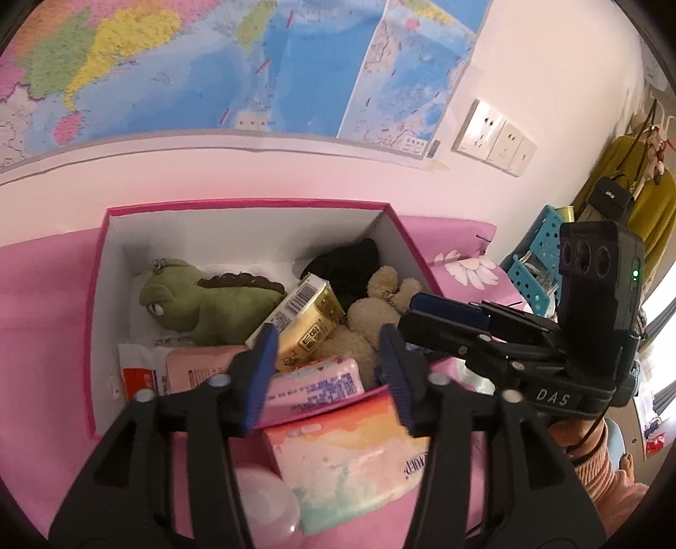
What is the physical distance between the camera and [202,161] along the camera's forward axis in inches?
8.41

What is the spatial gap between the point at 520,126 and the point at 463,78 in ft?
0.615

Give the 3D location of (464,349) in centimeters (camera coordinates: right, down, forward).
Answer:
(7.1, 4.3, 11.7)

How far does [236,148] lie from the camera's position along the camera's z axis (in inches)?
8.62

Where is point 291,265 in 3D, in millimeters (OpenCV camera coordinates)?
(-42, -1, 299)

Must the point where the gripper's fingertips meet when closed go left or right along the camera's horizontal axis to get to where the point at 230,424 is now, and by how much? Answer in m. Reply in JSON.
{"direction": "left", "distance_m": 0.027}

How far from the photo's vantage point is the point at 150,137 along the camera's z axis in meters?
0.172

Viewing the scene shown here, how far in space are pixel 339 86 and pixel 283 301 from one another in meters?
0.202

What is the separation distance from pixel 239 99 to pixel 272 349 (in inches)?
8.01

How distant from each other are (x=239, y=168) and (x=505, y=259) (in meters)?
0.880

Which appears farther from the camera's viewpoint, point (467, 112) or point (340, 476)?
point (467, 112)

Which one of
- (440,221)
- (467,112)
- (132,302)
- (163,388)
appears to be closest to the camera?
(163,388)

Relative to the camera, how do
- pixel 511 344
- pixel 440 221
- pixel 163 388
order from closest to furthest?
1. pixel 511 344
2. pixel 163 388
3. pixel 440 221

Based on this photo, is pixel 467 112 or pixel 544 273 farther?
pixel 544 273

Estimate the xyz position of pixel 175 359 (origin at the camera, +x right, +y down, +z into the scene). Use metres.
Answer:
(-0.105, 0.064, 0.148)

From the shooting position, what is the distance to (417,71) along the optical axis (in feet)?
0.681

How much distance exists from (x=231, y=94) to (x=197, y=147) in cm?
5.9

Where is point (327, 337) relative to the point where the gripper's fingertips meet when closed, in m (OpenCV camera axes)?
(-0.001, 0.024, 0.082)

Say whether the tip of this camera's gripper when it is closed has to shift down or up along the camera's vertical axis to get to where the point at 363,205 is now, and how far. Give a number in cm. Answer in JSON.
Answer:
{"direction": "up", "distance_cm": 9.9}

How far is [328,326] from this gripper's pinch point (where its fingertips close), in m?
0.078

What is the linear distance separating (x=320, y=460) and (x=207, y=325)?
5.10 inches

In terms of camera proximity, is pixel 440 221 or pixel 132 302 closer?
pixel 132 302

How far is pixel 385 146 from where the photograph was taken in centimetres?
27.8

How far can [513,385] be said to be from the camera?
0.084m

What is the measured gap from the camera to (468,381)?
0.269 meters

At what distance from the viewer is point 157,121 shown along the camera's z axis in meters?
0.163

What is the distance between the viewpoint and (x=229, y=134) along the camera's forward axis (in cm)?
20.5
